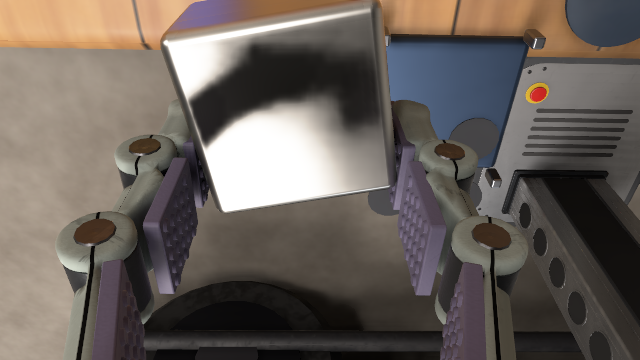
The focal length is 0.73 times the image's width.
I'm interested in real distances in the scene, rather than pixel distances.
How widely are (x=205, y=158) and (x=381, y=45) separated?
0.05 m

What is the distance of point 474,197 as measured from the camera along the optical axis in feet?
1.22

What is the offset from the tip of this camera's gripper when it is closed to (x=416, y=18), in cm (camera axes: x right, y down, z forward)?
(6.7, -9.5, 15.8)

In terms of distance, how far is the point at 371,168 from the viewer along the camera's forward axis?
0.398ft

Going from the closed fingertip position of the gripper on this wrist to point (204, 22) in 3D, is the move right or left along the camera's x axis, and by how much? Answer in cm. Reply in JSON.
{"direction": "left", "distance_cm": 2.0}

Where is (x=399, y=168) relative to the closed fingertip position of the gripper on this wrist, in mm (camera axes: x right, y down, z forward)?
(28, 3, -10)

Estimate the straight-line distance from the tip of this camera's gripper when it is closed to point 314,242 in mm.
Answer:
1450

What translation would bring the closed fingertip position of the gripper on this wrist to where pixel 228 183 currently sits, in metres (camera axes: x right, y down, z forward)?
(-0.018, 0.007, -0.017)

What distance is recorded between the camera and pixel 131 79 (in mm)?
1226

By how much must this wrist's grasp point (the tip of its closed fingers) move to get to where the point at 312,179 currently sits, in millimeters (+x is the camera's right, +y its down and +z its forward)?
(4, 6, -17)

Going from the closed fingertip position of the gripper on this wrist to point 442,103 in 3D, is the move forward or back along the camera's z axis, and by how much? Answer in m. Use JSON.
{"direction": "forward", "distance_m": 0.184}

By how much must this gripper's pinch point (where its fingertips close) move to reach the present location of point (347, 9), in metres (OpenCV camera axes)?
(0.012, -0.030, -0.039)

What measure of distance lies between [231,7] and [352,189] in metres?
0.05

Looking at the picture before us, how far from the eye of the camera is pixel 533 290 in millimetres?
1729

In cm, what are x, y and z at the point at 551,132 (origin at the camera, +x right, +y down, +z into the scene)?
(51.2, -10.5, 104.7)

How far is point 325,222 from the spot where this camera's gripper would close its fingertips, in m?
1.39

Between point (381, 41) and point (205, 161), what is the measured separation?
5.2cm

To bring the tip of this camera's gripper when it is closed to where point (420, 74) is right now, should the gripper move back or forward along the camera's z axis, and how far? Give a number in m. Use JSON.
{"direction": "forward", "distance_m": 0.172}

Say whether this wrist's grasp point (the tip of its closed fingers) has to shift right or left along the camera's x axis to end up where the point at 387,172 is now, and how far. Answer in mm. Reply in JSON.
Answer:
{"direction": "right", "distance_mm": 23}

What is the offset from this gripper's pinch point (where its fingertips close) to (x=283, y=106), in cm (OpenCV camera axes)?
(-0.3, -1.1, -2.8)
